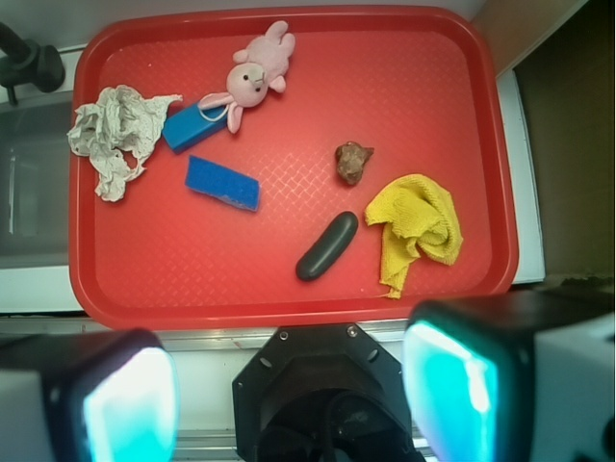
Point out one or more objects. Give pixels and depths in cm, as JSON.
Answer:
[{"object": "bunny", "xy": [253, 75], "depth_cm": 26.8}]

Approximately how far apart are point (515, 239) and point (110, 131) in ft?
1.22

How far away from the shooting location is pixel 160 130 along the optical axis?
283mm

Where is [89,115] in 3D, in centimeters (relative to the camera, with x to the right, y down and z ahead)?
(-17.4, -10.4, 26.1)

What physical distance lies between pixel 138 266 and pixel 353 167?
21.0cm

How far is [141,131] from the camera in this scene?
28.4 cm

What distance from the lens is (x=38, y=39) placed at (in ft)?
0.97

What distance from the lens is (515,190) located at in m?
0.29

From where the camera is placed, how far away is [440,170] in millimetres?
290

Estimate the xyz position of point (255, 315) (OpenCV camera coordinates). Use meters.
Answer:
(-0.031, 0.067, 0.267)

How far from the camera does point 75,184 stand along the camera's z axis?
27.8 centimetres

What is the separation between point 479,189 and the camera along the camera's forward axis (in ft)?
0.95

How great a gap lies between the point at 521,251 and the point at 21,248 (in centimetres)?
48.7

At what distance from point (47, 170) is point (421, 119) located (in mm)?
368

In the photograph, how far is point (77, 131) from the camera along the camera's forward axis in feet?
0.88
